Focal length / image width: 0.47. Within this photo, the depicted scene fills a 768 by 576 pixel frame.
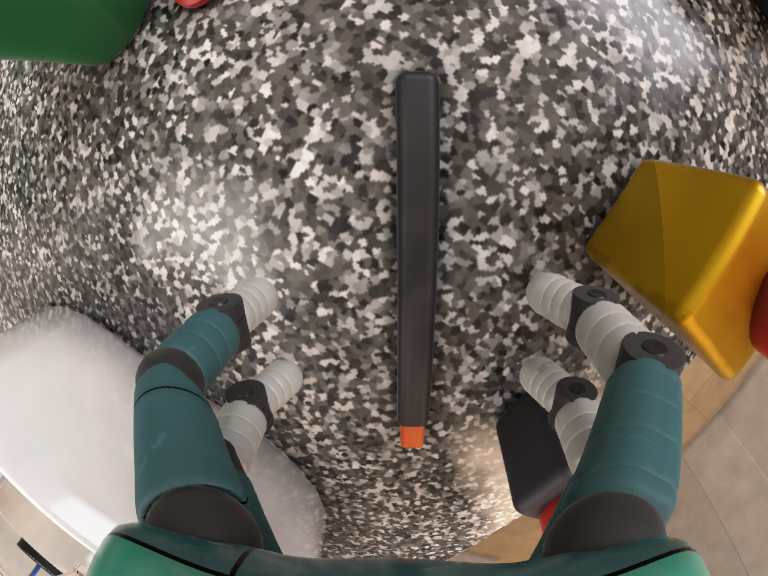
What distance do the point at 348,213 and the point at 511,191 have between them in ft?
0.246

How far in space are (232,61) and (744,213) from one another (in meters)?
0.213

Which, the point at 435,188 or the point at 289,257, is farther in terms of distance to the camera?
the point at 289,257

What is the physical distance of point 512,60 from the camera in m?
0.127

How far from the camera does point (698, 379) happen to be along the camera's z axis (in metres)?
1.159

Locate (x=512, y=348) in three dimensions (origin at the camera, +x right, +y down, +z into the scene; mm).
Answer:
(68, 32, 180)

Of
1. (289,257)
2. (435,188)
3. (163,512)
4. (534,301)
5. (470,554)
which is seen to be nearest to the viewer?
(163,512)

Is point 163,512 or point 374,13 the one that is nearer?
point 163,512

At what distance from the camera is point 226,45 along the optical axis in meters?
0.131

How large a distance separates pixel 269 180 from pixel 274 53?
0.061 metres

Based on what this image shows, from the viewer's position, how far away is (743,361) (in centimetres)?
8.6

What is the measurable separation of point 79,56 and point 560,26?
0.235 meters

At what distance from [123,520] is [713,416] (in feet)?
7.435

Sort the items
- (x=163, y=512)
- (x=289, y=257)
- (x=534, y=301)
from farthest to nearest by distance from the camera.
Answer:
(x=289, y=257), (x=534, y=301), (x=163, y=512)

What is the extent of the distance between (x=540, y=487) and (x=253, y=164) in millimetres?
199

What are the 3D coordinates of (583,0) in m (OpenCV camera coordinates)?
(0.093, -0.134, 0.110)

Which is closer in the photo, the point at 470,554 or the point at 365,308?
the point at 365,308

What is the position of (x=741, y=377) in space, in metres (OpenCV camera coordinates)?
(1.848, 0.463, 1.143)

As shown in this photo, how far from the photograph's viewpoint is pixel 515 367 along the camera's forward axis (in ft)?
0.606

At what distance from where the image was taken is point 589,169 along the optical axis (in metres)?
0.142

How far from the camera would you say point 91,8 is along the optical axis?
86mm

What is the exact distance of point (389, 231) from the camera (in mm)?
162

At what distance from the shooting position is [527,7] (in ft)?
0.381
